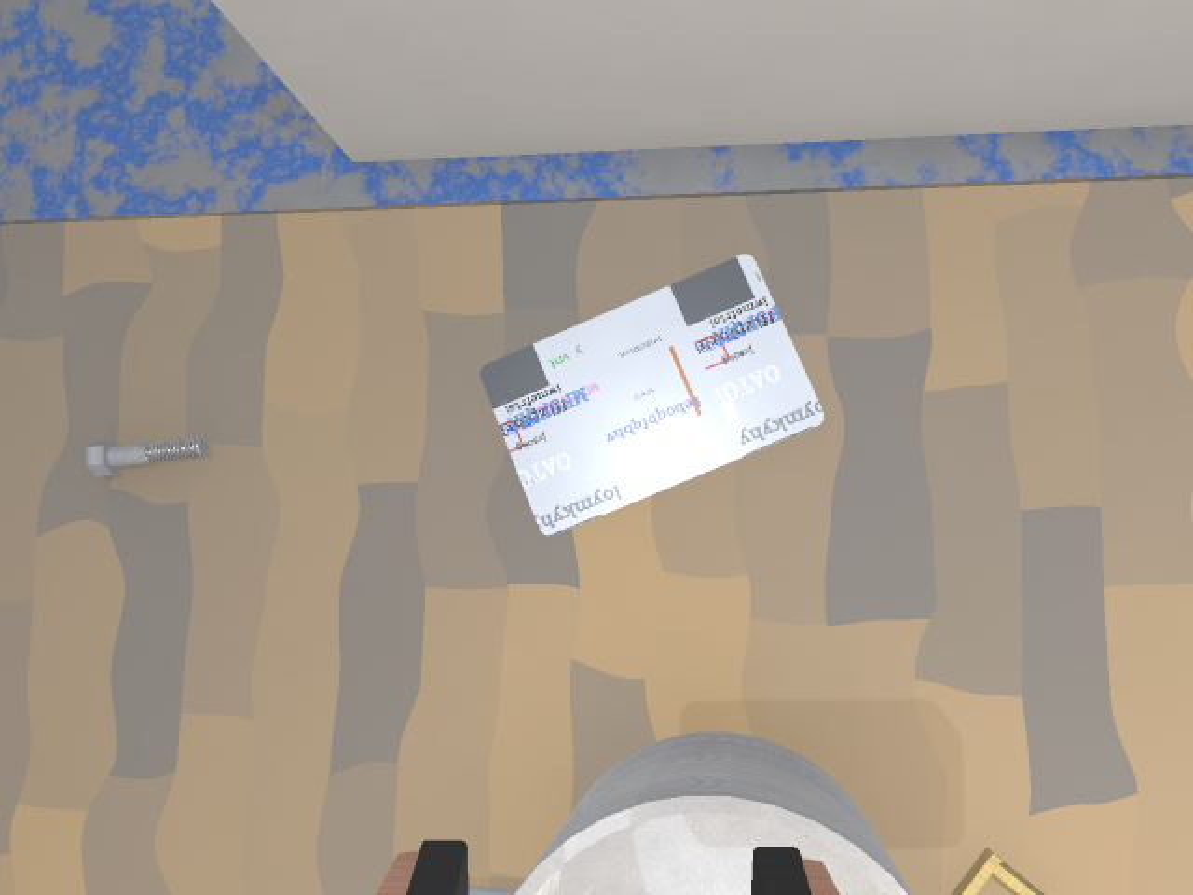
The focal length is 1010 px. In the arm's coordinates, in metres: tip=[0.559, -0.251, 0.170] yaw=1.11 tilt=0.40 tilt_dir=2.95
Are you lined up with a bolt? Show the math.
Bolt: pixel (118, 457)
Going straight down, the gripper lands at: (669, 731)
Error right in the picture ≈ -0.162 m
Error up in the picture ≈ 0.075 m
Picture right, in the arm's axes = (cos(yaw), sin(yaw)) = (cos(1.11), sin(1.11)) = (0.445, 0.896)
Picture up, in the arm's axes = (-sin(yaw), cos(yaw)) = (-0.896, 0.445)
Move = error right × picture right + error up × picture up = -0.162 × (0.445, 0.896) + 0.075 × (-0.896, 0.445) = (-0.139, -0.112) m
New position = tip + move = (0.559, -0.251) + (-0.139, -0.112) = (0.420, -0.363) m
Length of the move = √((-0.139)² + (-0.112)²) = 0.179 m
Lined up (within 0.02 m)? 0.179 ≥ 0.02, so no
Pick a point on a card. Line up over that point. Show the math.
Card: pixel (649, 396)
Going straight down, the gripper lands at: (669, 731)
Error right in the picture ≈ -0.006 m
Error up in the picture ≈ 0.092 m
Picture right, in the arm's axes = (cos(yaw), sin(yaw)) = (cos(1.11), sin(1.11)) = (0.445, 0.896)
Picture up, in the arm's axes = (-sin(yaw), cos(yaw)) = (-0.896, 0.445)
Move = error right × picture right + error up × picture up = -0.006 × (0.445, 0.896) + 0.092 × (-0.896, 0.445) = (-0.085, 0.036) m
New position = tip + move = (0.559, -0.251) + (-0.085, 0.036) = (0.474, -0.215) m
Length of the move = √((-0.085)² + 0.036²) = 0.092 m
Lined up before moving (within 0.02 m)? 0.092 ≥ 0.02, so no
